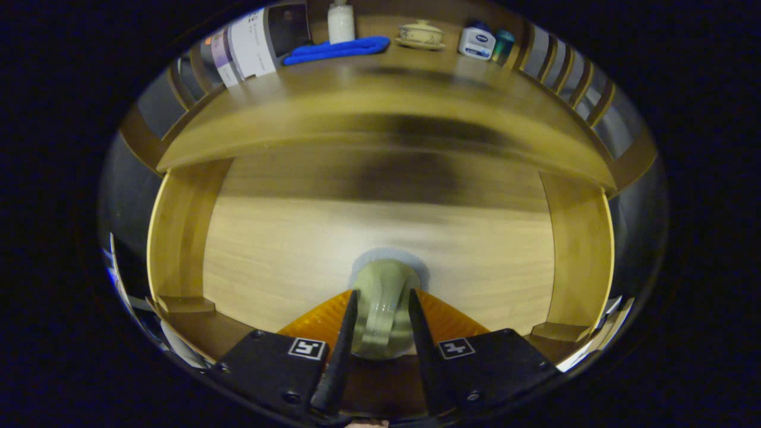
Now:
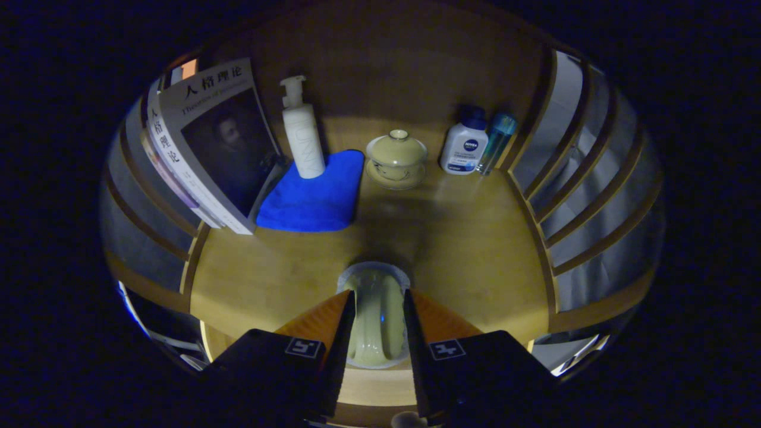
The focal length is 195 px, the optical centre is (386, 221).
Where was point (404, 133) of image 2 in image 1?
[427, 21]
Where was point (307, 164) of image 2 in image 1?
[342, 35]
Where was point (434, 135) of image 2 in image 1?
[451, 35]
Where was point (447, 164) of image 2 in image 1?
[464, 48]
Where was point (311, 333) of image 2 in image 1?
on the gripper
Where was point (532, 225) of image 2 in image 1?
[555, 97]
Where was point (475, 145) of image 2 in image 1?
[486, 39]
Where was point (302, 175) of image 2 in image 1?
[333, 43]
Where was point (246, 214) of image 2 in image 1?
[277, 56]
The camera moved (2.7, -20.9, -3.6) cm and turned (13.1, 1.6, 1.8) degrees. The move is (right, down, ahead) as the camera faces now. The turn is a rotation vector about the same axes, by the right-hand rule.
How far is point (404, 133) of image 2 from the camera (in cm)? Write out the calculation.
Same point in image 1: (427, 21)
Lens distortion: too large to triangulate
Depth by eye ≈ 25.1 cm
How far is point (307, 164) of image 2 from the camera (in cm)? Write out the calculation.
Same point in image 1: (342, 35)
Lens distortion: too large to triangulate
Depth by eye ≈ 26.3 cm
